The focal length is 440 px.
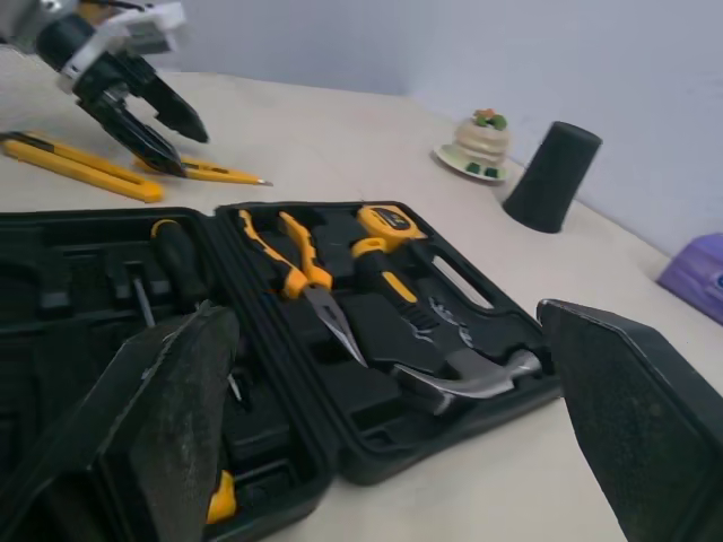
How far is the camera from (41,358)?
205 mm

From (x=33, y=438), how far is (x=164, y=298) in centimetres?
9.9

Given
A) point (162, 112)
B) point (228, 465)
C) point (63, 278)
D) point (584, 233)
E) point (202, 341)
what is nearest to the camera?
point (202, 341)

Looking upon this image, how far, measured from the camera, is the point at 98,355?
0.22 metres

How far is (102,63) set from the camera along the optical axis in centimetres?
35.2

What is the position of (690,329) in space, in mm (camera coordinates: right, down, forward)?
(344, 57, 455)

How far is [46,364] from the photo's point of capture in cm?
20.3

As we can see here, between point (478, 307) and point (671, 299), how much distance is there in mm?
324

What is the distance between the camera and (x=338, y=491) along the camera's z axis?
0.21 metres

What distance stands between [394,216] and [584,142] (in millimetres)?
273

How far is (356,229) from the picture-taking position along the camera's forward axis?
14.65 inches

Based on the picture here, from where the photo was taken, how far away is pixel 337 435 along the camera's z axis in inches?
8.23

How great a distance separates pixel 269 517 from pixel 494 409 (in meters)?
0.14

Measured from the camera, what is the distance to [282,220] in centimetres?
35.5

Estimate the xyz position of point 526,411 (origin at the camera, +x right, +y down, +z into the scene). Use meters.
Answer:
(0.102, 0.084, 0.270)

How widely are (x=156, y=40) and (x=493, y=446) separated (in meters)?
0.39

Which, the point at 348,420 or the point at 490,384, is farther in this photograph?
the point at 490,384

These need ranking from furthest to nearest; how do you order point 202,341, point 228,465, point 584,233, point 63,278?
1. point 584,233
2. point 63,278
3. point 228,465
4. point 202,341

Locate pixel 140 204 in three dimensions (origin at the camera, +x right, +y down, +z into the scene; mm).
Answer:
(-183, -57, 364)

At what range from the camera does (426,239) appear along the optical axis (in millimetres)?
387

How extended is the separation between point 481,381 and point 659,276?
1.367ft

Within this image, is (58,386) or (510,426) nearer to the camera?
(58,386)

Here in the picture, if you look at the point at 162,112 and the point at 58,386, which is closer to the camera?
the point at 58,386
